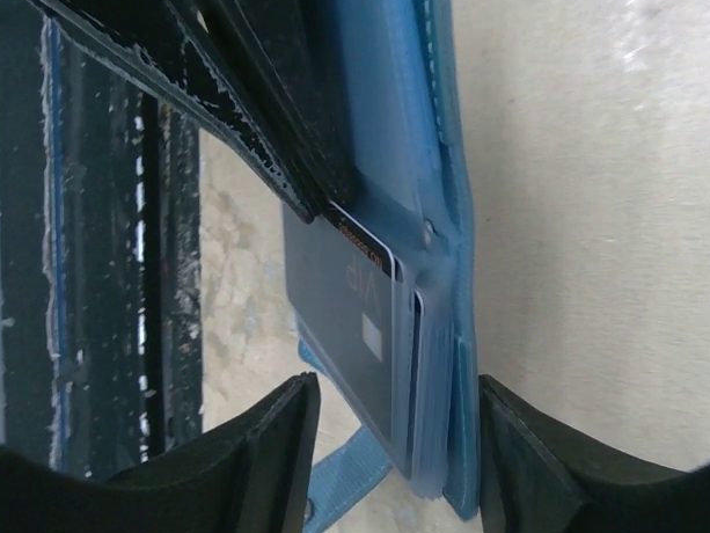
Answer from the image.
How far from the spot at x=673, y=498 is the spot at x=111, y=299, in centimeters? 27.0 cm
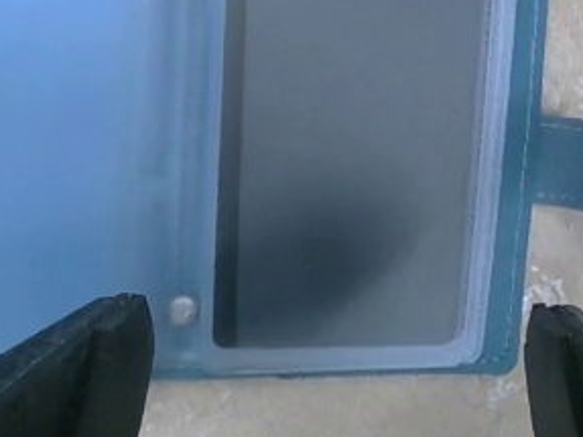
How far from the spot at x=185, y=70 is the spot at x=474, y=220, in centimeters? 7.0 cm
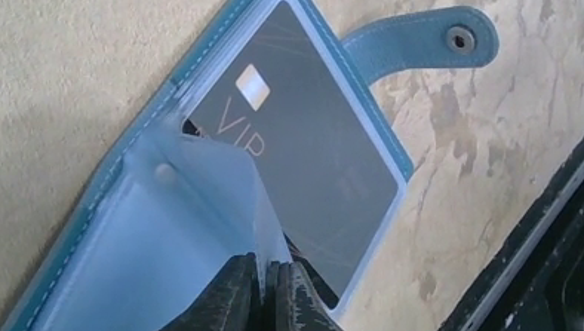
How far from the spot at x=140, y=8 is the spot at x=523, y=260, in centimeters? 27.2 cm
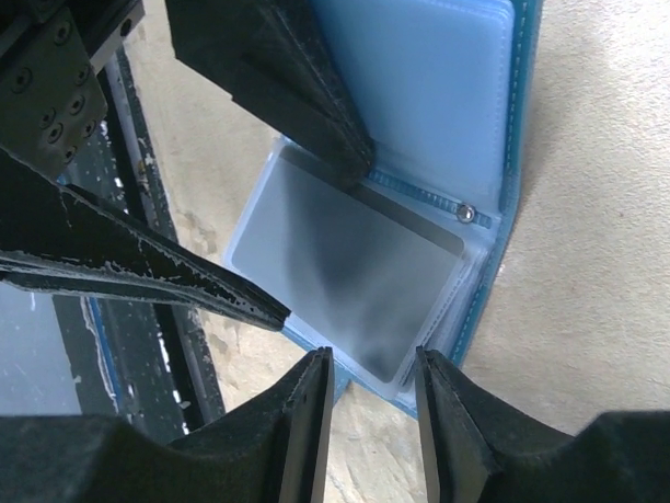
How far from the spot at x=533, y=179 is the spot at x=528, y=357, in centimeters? 5.7 cm
